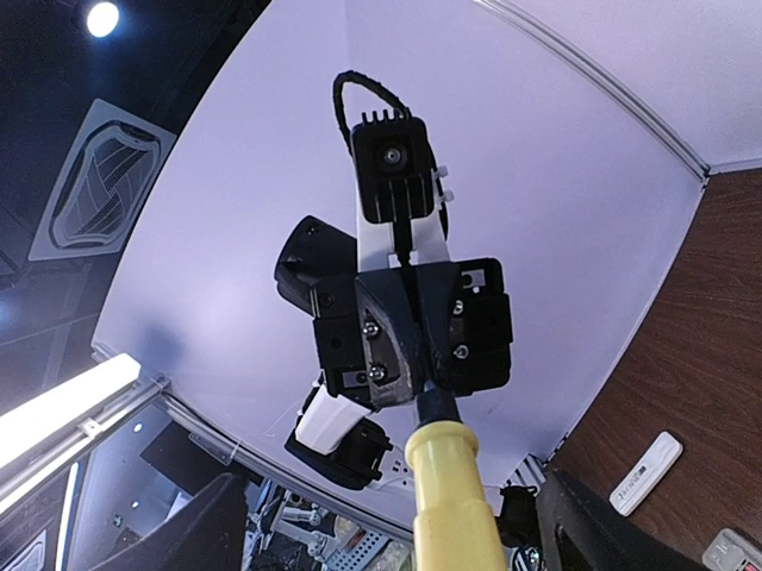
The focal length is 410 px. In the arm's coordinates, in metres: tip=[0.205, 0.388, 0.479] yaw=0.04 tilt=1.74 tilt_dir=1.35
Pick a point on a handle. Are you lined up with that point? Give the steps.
Handle: at (458, 500)
Spot straight below the gripper: below the picture
Offset right in the picture ≈ 0.018 m
Offset up in the picture ≈ -0.020 m, after correcting for the viewing angle (in raw pixels, the point is above the landing spot)
Picture right, in the arm's axes = (cos(yaw), sin(yaw)) = (cos(0.04), sin(0.04)) = (0.999, 0.040)
Picture up, in the arm's axes = (-sin(yaw), cos(yaw)) = (-0.040, 0.999)
Move = offset right · picture right + offset up · picture up = 0.018 · (0.999, 0.040) + (-0.020) · (-0.040, 0.999) = (0.019, -0.019) m
New position = tip + move = (0.205, 0.388) + (0.019, -0.019) = (0.224, 0.369) m
Distance to move = √(0.019² + (-0.019)²) = 0.027 m
Lined up (within 0.02 m)? 0.027 ≥ 0.02, so no
